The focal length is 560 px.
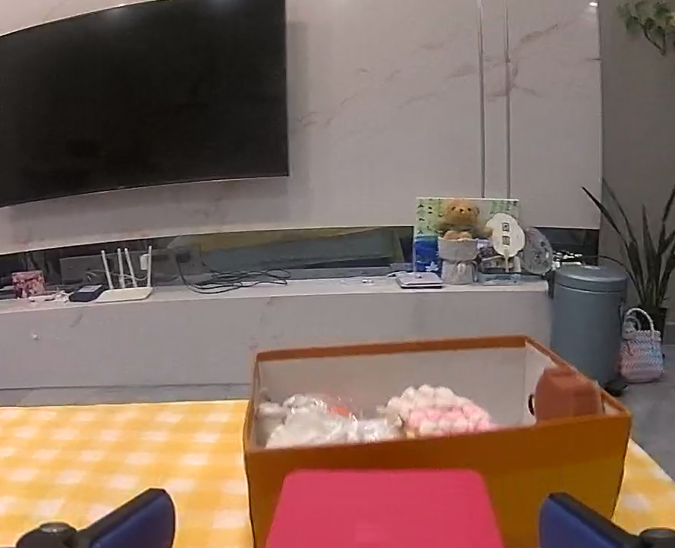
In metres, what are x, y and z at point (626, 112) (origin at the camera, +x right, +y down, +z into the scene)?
(1.094, -0.664, 1.942)

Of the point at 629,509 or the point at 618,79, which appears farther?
the point at 618,79

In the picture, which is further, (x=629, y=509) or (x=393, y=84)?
(x=393, y=84)

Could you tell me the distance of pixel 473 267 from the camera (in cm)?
191.8

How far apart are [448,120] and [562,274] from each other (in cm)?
69.1

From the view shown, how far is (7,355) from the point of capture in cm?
184.3

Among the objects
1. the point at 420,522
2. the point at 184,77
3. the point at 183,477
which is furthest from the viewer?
the point at 184,77

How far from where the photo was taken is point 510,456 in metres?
0.369

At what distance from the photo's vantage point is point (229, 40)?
5.941 ft

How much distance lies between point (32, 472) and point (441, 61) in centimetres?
184.3

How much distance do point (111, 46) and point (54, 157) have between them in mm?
448

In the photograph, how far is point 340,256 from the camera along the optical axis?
2069mm

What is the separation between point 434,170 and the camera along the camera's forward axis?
199.7 centimetres

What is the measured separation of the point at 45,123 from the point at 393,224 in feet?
4.408

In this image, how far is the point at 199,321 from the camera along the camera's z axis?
1.829 metres

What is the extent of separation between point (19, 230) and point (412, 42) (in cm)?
165.2

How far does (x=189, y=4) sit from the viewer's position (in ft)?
5.849

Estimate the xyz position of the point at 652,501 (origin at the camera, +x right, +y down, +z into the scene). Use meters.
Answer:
(0.291, 0.200, 0.433)

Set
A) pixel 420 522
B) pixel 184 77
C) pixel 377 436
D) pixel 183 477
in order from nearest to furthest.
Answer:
pixel 420 522, pixel 377 436, pixel 183 477, pixel 184 77

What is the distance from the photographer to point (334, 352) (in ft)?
1.830

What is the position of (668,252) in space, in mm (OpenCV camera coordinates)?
(1265, -126, 1927)

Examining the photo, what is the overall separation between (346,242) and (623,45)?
4.418 ft

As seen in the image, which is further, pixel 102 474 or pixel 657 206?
pixel 657 206
